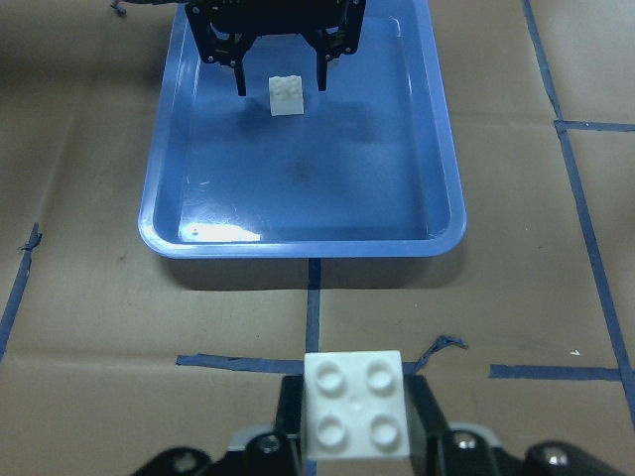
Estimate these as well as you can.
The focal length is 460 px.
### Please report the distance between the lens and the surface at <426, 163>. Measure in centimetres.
42.5 centimetres.

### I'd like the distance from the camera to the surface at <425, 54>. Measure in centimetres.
45.7 centimetres.

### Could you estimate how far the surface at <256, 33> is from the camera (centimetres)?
35.3 centimetres.

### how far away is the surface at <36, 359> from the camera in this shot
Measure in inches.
13.7 inches.

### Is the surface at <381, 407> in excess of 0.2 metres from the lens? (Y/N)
N.

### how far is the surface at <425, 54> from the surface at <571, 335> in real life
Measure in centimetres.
29.1 centimetres.

